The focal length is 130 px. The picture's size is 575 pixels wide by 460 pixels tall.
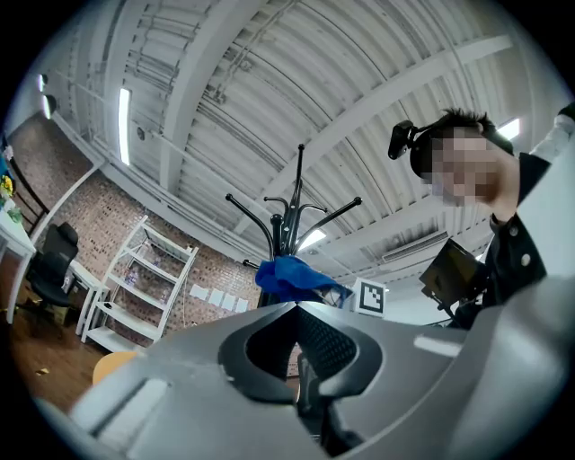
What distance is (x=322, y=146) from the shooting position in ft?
4.10

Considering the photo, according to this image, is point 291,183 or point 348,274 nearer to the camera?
point 291,183

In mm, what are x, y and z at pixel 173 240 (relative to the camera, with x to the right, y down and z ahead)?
(-2316, 114, 2113)

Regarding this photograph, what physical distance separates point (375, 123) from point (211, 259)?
3431 mm

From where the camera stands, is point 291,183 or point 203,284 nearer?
point 291,183

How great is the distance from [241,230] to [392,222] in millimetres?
2703

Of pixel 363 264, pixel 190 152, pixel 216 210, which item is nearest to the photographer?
pixel 190 152

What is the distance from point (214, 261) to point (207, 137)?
224.5 cm

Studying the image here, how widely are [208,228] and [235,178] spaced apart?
3.916 ft

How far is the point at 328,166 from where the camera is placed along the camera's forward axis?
5.380 ft

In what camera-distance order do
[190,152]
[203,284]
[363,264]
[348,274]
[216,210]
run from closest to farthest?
[190,152], [203,284], [216,210], [363,264], [348,274]

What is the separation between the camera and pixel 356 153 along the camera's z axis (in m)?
1.43

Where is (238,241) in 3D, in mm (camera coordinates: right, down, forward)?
(-1112, 138, 2620)

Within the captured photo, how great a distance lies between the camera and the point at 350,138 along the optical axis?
1.32m

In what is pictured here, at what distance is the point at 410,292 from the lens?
3.35m

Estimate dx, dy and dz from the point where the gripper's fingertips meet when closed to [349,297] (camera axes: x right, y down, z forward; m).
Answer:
(0.095, 0.063, 0.114)

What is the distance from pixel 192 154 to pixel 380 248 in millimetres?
4008

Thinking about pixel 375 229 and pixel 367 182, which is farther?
pixel 375 229

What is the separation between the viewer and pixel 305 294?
0.24 m

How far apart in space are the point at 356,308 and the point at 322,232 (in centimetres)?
157.2

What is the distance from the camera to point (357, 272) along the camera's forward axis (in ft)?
11.29

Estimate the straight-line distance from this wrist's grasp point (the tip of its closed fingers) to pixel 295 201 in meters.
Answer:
0.36

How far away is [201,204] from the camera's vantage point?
2547 mm

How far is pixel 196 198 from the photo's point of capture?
7.963ft

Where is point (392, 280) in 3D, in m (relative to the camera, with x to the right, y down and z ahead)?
(3.405, 1.602, 3.929)

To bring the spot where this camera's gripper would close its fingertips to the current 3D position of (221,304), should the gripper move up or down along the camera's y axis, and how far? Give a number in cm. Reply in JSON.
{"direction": "down", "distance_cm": 130.8}

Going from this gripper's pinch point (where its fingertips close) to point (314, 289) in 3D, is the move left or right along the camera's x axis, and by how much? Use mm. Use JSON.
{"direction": "right", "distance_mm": 30}
